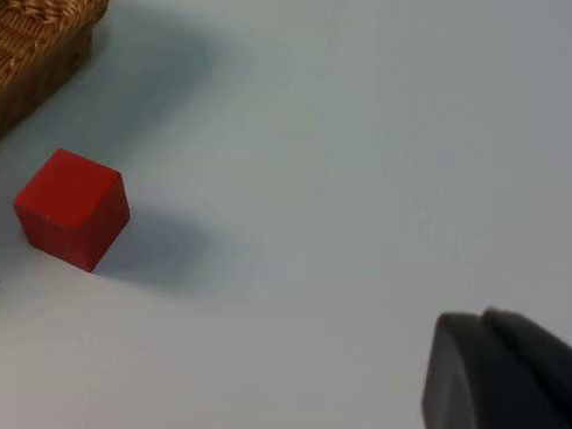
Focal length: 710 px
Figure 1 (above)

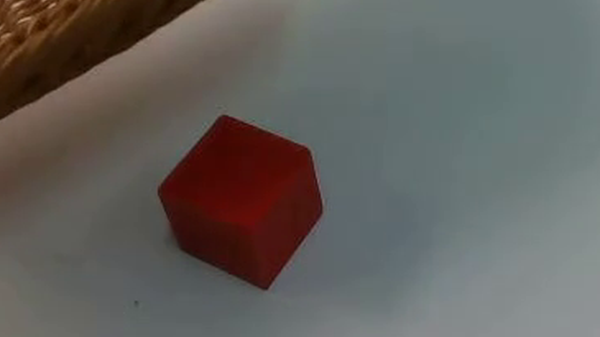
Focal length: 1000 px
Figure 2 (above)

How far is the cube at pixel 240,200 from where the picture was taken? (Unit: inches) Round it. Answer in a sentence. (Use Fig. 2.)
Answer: It's 17 inches away.
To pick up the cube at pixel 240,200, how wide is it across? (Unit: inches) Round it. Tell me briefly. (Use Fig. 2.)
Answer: Approximately 3 inches.
